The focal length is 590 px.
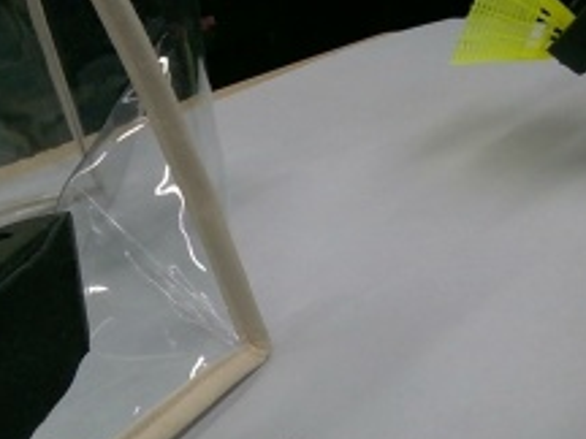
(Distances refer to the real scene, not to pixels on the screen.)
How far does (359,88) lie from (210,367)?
0.354m

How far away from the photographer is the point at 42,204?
364mm

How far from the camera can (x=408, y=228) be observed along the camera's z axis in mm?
288

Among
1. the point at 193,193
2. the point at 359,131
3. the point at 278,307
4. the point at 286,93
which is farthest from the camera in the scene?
the point at 286,93

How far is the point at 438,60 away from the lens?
21.79 inches

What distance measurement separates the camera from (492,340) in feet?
0.687

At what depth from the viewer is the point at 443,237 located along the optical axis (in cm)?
27.6

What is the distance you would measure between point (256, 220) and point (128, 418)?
138 millimetres

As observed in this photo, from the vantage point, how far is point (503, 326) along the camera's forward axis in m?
0.214

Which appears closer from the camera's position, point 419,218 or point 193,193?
point 193,193

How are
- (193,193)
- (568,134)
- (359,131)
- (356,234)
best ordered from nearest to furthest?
1. (193,193)
2. (356,234)
3. (568,134)
4. (359,131)

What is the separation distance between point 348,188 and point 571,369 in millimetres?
171

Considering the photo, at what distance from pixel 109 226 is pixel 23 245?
0.261 metres

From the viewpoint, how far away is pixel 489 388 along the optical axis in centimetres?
18.9

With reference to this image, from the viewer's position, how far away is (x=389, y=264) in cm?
26.3

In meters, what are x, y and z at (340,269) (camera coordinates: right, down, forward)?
(0.022, 0.023, 0.264)

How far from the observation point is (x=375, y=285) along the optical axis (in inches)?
9.80

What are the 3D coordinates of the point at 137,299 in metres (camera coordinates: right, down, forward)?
(-0.069, 0.036, 0.266)

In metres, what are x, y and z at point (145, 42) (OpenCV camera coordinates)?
(-0.044, -0.054, 0.182)

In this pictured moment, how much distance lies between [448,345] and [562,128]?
228mm

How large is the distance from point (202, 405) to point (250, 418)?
0.017 metres

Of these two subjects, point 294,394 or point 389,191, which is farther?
point 389,191

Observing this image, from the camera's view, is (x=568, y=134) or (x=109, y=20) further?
(x=568, y=134)
